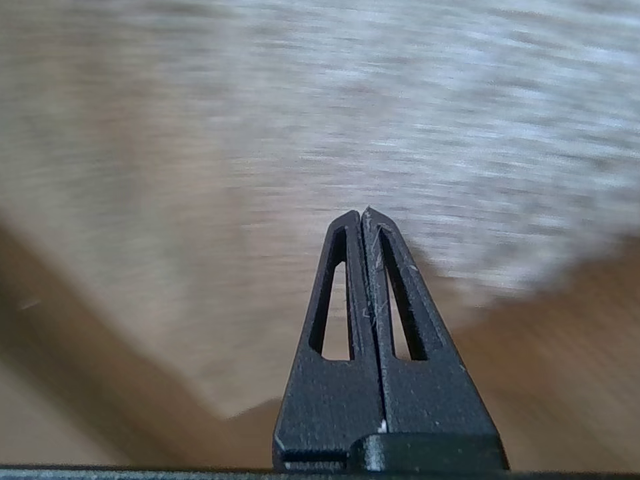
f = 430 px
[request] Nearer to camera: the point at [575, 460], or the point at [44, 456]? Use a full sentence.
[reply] Between the point at [575, 460] and the point at [44, 456], the one more in the foreground is the point at [575, 460].
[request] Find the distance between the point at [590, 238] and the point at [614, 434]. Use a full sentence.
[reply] The straight-line distance between the point at [590, 238] and the point at [614, 434] is 3.2in.
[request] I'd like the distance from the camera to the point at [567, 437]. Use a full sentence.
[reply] The distance between the camera and the point at [567, 437] comes out to 5.9in.
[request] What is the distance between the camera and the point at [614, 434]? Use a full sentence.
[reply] Along the camera's viewing axis, the point at [614, 434] is 5.4in out.
